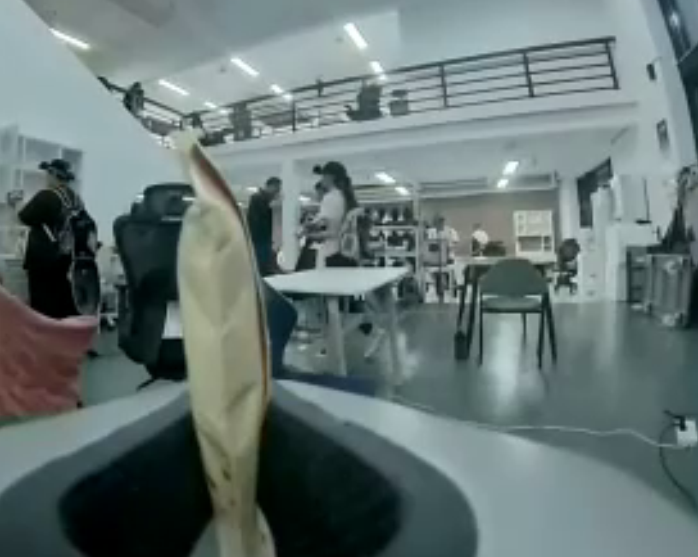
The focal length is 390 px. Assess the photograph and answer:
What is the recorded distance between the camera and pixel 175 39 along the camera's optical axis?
627.5 centimetres

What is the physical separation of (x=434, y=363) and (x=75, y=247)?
8.879 feet

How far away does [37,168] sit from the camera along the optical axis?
2599mm

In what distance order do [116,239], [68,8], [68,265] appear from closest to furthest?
1. [116,239]
2. [68,265]
3. [68,8]

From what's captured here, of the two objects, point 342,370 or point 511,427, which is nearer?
point 342,370

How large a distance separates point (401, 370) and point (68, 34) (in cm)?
861.0

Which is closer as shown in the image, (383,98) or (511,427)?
(511,427)

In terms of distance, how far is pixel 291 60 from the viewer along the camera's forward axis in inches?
270.42

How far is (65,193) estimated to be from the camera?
214.9 centimetres

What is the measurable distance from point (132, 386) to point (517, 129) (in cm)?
527.8

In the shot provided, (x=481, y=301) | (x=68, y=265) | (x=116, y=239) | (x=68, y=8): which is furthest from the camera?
(x=68, y=8)

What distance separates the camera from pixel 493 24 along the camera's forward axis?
5.047 metres

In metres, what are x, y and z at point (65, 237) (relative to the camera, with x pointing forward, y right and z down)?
(2.113, -1.858, -0.208)

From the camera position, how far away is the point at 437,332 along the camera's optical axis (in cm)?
391.6

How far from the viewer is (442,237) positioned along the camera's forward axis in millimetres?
5758

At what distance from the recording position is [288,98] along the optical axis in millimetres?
6275

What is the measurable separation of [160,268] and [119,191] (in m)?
2.962

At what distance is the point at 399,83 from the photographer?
5501 mm

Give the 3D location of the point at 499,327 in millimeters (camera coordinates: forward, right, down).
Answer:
(4026, 1506, 508)

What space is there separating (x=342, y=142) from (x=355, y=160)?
0.449 metres

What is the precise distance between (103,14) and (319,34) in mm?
4221

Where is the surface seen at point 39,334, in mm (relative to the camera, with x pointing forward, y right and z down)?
(1062, -1022, 243)

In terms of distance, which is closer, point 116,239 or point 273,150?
point 116,239
